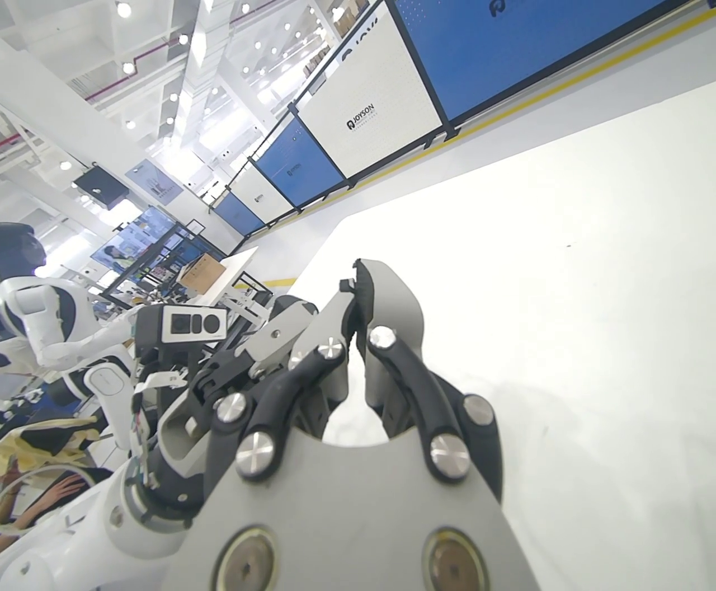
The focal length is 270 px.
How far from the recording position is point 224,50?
424.5 centimetres

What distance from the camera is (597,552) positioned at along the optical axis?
0.133m

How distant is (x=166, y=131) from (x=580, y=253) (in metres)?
6.650

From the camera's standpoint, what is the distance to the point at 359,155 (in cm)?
257.9

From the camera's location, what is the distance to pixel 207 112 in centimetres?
472.8

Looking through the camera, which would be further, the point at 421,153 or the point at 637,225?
the point at 421,153

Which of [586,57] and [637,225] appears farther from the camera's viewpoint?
[586,57]

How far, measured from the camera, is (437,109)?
6.648ft

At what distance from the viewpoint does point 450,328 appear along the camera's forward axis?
28.1 centimetres

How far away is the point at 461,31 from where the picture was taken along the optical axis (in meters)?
1.632

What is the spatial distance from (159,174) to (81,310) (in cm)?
395.7

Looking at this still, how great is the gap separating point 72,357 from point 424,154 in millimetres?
2551

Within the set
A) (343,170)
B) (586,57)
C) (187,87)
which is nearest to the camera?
(586,57)

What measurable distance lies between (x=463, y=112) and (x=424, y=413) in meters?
2.470

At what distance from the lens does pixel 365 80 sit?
6.722 ft

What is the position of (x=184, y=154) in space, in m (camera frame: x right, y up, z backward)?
(-3.382, 2.446, -4.767)

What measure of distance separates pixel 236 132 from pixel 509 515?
20.611 ft

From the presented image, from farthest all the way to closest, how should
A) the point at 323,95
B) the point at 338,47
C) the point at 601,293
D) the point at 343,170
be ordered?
the point at 343,170, the point at 323,95, the point at 338,47, the point at 601,293

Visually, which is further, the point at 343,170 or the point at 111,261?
the point at 111,261

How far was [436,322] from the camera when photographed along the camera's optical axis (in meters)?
0.297

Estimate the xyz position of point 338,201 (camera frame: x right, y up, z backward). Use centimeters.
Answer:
(-24.5, 88.4, -277.8)

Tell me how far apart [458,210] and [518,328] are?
23.1cm

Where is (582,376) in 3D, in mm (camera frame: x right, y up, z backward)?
(162, -69, -185)
